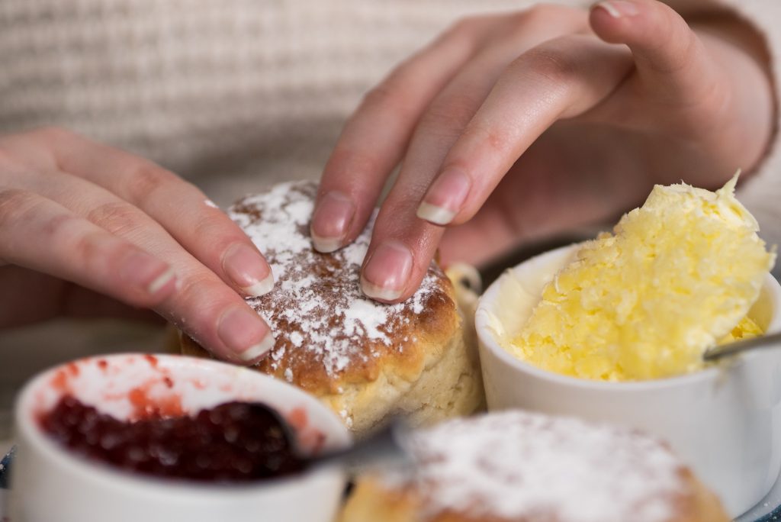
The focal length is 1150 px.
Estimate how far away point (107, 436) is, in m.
0.21
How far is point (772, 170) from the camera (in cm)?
38.6
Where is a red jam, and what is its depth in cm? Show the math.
Position in the image: (181, 443)
Endpoints: (43, 428), (294, 452)
Size in pixels = sqrt((294 - 43)^2 + (452 - 428)^2) = 252 px
Physical size ≈ 4.6 cm
Distance from the camera = focal length * physical size / size in pixels = 1150 * 4.6 / 252 = 21.0 cm
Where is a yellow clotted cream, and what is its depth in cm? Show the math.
Position in the image: (651, 291)
Endpoints: (527, 361), (756, 227)
Size in pixels = sqrt((756 - 527)^2 + (361 - 227)^2) = 265 px
Physical size ≈ 5.8 cm
Distance from the camera = focal length * physical size / size in pixels = 1150 * 5.8 / 265 = 25.2 cm
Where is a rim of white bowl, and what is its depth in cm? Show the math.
Position in the image: (152, 479)
Endpoints: (17, 425), (347, 444)
Size in pixels = sqrt((347 - 17)^2 + (444 - 425)^2) = 331 px
Physical size ≈ 5.8 cm
Distance from the camera = focal length * physical size / size in pixels = 1150 * 5.8 / 331 = 20.2 cm
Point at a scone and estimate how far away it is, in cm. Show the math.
Position in the image: (355, 325)
Endpoints: (230, 215), (462, 414)
Size in pixels = sqrt((462 - 230)^2 + (414 - 215)^2) = 306 px
Physical size ≈ 7.1 cm
Distance from the camera = focal length * physical size / size in pixels = 1150 * 7.1 / 306 = 26.7 cm
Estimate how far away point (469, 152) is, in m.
0.28
